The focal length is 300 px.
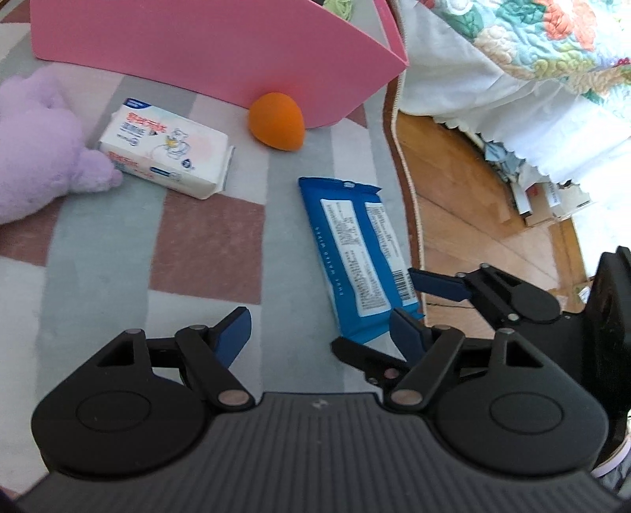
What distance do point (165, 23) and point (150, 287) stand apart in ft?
0.53

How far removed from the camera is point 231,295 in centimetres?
16.8

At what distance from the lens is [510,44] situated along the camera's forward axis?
0.27 m

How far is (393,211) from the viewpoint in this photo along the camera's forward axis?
0.29 m

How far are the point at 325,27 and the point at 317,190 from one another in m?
0.12

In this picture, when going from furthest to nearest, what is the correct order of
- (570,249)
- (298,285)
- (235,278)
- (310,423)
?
(570,249)
(298,285)
(235,278)
(310,423)

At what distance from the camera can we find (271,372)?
0.544 ft

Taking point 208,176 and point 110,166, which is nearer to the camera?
point 110,166

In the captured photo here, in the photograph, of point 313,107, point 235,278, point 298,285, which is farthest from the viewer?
point 313,107

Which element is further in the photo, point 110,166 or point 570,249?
point 570,249

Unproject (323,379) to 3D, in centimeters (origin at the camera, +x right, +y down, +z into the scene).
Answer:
(0.4, 9.1, 18.5)

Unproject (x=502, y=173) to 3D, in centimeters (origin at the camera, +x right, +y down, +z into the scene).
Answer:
(48.0, -18.3, 64.4)

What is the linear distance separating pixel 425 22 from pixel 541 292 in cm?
33.7

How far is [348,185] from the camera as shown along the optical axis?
238mm

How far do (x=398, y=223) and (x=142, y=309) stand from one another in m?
0.24

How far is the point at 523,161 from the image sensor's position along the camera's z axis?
0.61 metres

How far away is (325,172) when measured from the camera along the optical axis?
9.93 inches

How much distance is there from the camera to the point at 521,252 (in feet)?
1.94

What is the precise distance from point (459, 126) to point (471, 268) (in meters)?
0.29

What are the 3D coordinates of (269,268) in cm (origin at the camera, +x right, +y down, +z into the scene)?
(-3.1, 1.6, 19.0)

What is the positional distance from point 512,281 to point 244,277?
0.20 m

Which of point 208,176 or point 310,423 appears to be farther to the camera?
point 208,176

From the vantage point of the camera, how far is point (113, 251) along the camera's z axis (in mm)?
133
